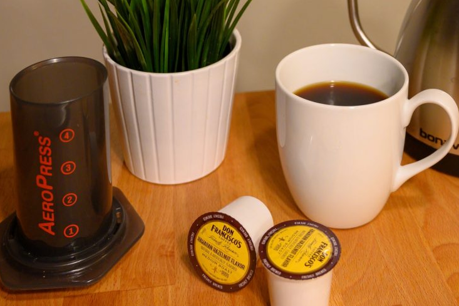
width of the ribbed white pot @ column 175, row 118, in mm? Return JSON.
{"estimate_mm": 121}
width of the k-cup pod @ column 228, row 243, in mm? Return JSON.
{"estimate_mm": 49}
